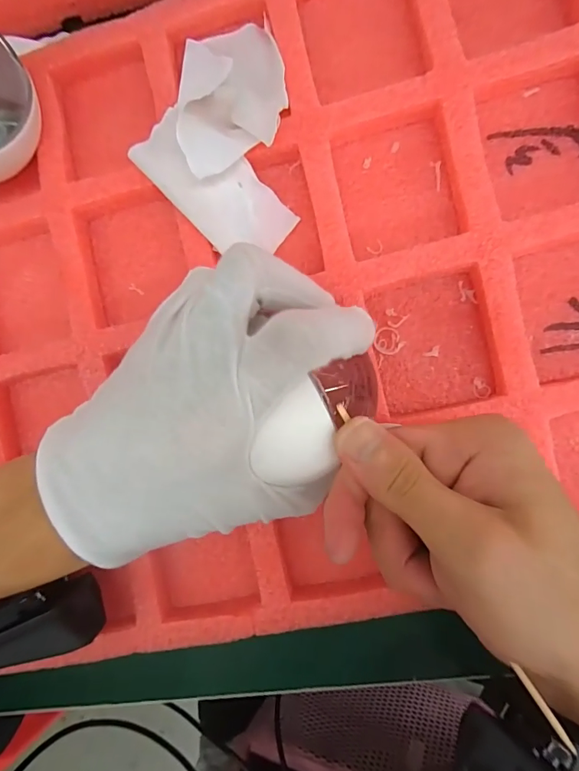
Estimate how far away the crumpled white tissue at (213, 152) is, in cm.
21.0
